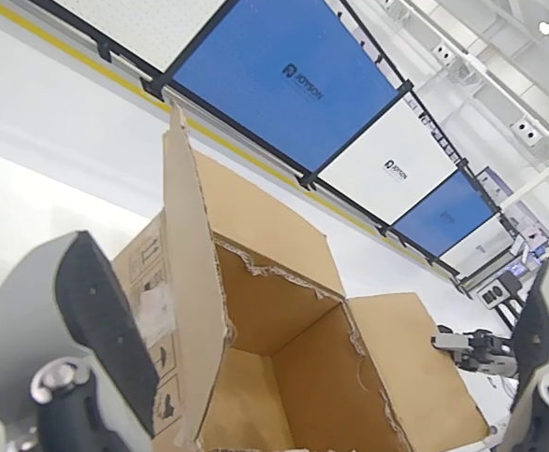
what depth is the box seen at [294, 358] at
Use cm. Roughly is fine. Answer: 65 cm
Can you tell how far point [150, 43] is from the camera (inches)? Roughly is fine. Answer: 96 in
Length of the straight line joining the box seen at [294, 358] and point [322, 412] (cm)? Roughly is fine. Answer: 9 cm
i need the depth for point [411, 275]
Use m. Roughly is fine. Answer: 4.54 m
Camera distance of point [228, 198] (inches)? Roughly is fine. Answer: 21 in
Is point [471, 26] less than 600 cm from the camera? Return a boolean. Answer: false
